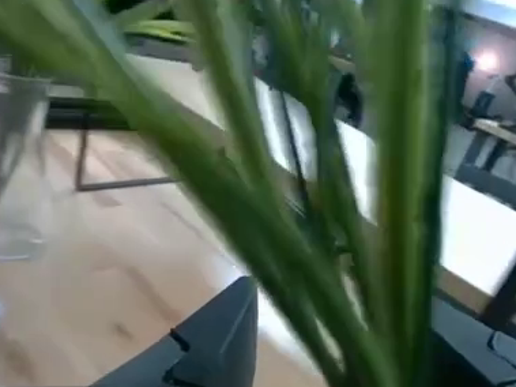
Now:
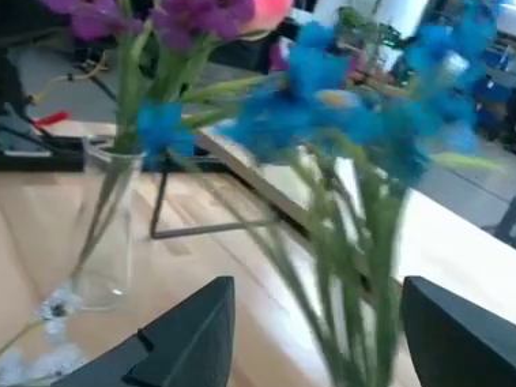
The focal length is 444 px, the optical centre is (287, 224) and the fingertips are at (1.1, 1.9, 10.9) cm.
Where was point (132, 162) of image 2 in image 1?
[37, 87]
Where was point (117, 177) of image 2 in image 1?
[20, 107]
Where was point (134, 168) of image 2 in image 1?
[40, 94]
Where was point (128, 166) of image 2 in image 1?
[32, 92]
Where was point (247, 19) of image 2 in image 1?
out of view
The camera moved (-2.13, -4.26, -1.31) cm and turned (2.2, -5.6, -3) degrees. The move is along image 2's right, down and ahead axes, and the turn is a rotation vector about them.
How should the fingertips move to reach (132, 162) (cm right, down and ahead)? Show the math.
Match in image 1: (37, 87)
Lens distortion: small
Corrected for the turn = (37, 87) rotated by (-2.2, 5.6, 3) degrees = (100, 100)
Parallax in y = 100 - 162 = -62 px
Pixels from centre = 100 - 224 = -124 px
Depth = (focal length · move down - pixels from centre · move ahead) / parallax = (444 · (-4.26) - (-124) · (-1.31)) / (-62) = (-1891.44 - 162.44) / (-62) = -2053.88 / (-62) = 33.1 cm
Right of the camera = (x - centre x) · depth / focal length = (132 - 287) · 33.1 / 444 = -11.6 cm
Down from the camera = (y - centre y) · depth / focal length = (162 - 224) · 33.1 / 444 = -4.6 cm
From the fingertips = (right, down, depth) - fingertips = (-11.6, -4.6, 33.1) - (1.1, 1.9, 10.9) = (-12.7, -6.5, 22.2) cm
If I closed now, would that point be between the fingertips? no
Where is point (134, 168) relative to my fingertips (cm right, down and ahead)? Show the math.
Match in image 1: (40, 94)
Lens distortion: small
Corrected for the turn = (40, 94) rotated by (-2.2, 5.6, 3) degrees = (102, 107)
Parallax in y = 107 - 168 = -61 px
Pixels from centre = 107 - 224 = -117 px
Depth = (focal length · move down - pixels from centre · move ahead) / parallax = (444 · (-4.26) - (-117) · (-1.31)) / (-61) = (-1891.44 - 153.27) / (-61) = -2044.71 / (-61) = 33.5 cm
Right of the camera = (x - centre x) · depth / focal length = (134 - 287) · 33.5 / 444 = -11.5 cm
Down from the camera = (y - centre y) · depth / focal length = (168 - 224) · 33.5 / 444 = -4.2 cm
From the fingertips = (right, down, depth) - fingertips = (-11.5, -4.2, 33.5) - (1.1, 1.9, 10.9) = (-12.6, -6.1, 22.6) cm
If I closed now, would that point be between the fingertips? no
